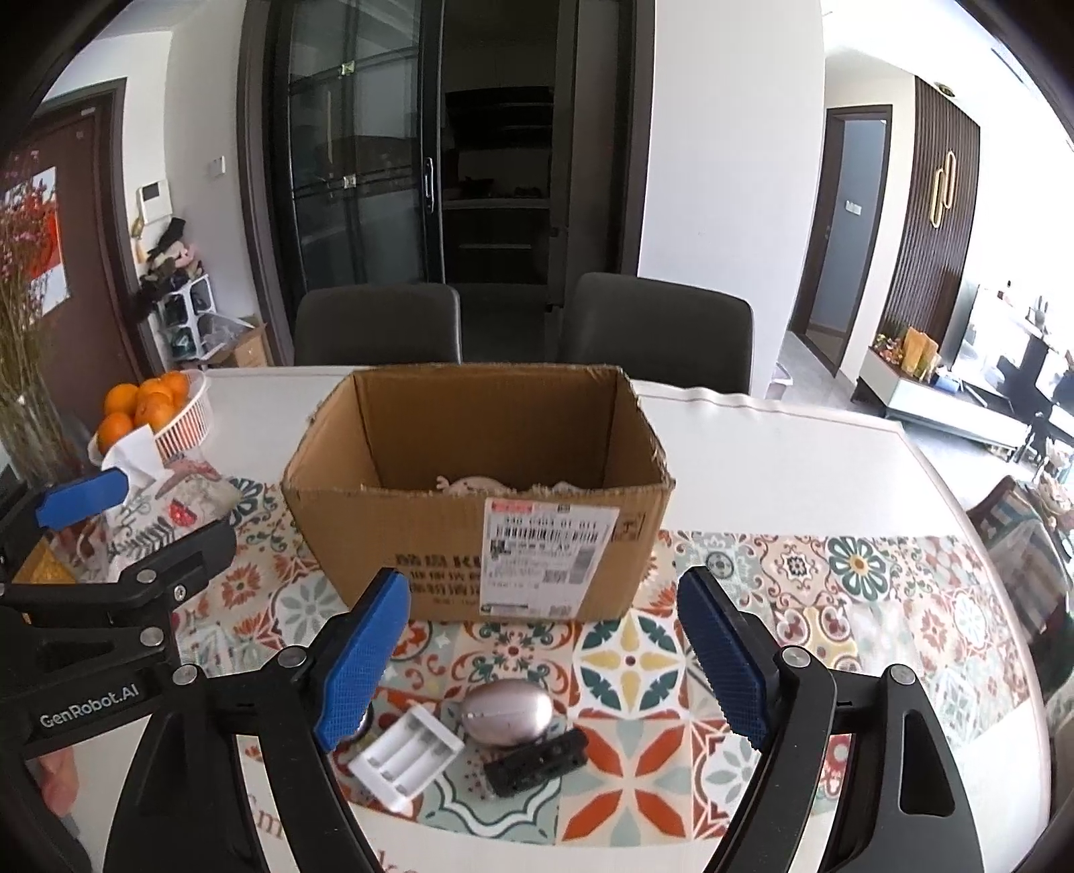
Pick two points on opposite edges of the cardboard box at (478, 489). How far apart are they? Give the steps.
True size: about 20.3 cm
Edges: (478, 365), (478, 619)
Apparent size = 619 - 365 = 254 px
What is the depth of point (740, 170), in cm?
98.5
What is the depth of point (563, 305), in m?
1.642
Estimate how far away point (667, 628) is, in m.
0.318
